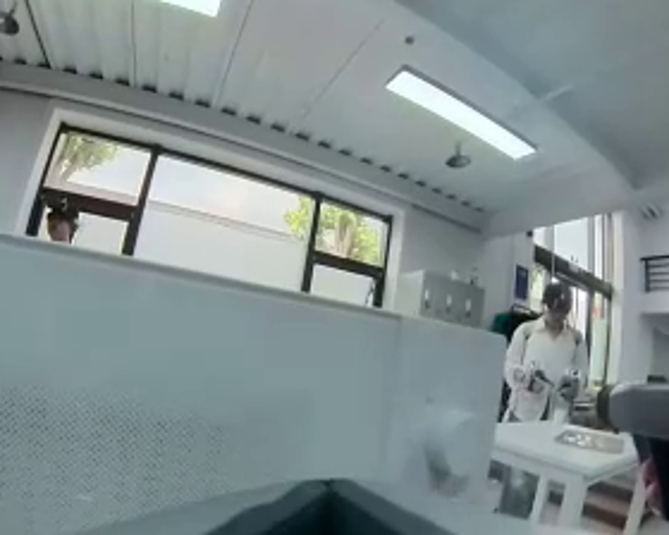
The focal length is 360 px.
Prompt: For my depth test, please say which of pixel (75, 151) and pixel (70, 27) is the farther object. Reply in plain English.
Response: It would be pixel (75, 151).

Prompt: How much farther off is pixel (173, 87) than pixel (209, 323)? Reply in plain English.
Response: 251 cm behind.

Prompt: Give me the depth of pixel (500, 285). Reply in plain English.
Response: 453 cm.

Prompt: What's the distance between pixel (209, 323) and pixel (70, 27)? Reply in plain English.
Response: It comes to 305 cm.

